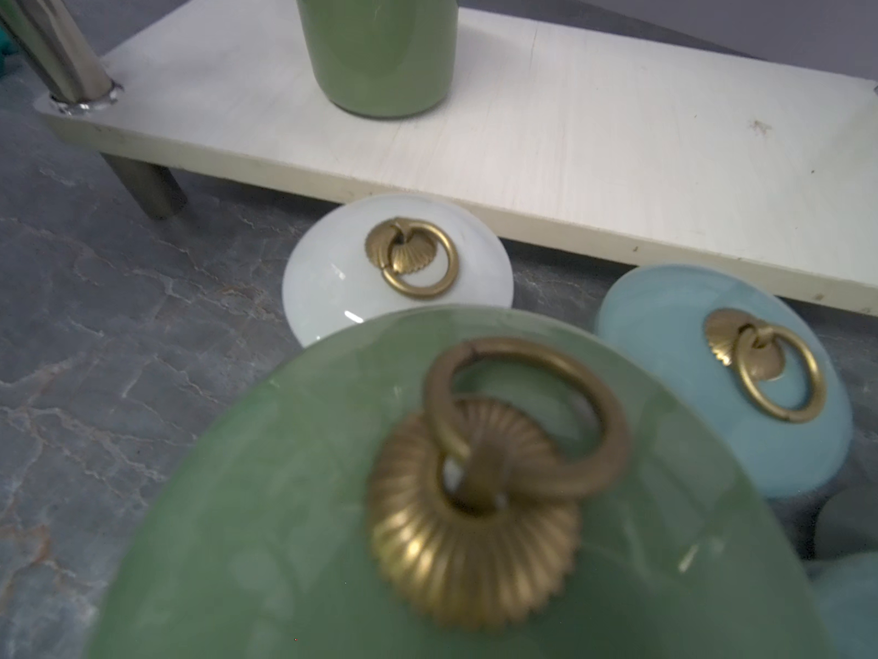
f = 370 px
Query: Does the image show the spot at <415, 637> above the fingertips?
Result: No.
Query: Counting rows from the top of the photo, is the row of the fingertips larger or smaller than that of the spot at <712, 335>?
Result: The row number is larger for the fingertips.
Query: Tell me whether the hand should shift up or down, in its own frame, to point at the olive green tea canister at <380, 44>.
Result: In the gripper's own frame, the vertical direction toward the olive green tea canister at <380, 44> is up.
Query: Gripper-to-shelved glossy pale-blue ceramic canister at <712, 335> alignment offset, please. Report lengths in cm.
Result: Shift 7.3 centimeters to the right and 3.7 centimeters up.
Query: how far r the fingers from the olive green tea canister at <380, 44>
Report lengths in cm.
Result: Close to 17.9 centimeters.
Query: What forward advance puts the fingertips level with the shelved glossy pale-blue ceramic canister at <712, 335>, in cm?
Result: Around 3.1 centimeters to go.
